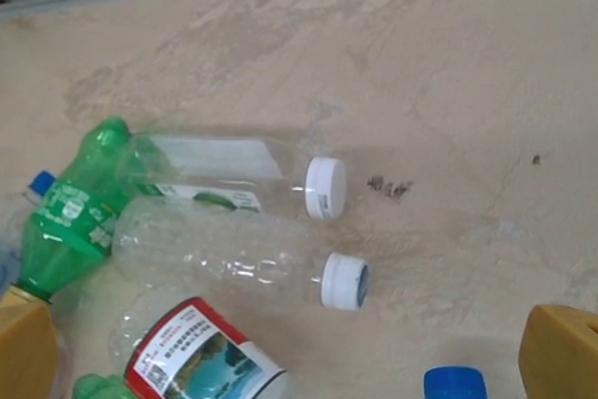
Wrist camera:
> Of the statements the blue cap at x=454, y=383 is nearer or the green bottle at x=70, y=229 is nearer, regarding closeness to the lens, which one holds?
the blue cap is nearer
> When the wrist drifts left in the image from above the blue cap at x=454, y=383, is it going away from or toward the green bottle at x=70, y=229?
toward
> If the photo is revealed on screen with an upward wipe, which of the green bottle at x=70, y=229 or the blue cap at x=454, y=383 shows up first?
the blue cap
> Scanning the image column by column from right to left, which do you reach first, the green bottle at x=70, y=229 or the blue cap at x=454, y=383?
the blue cap
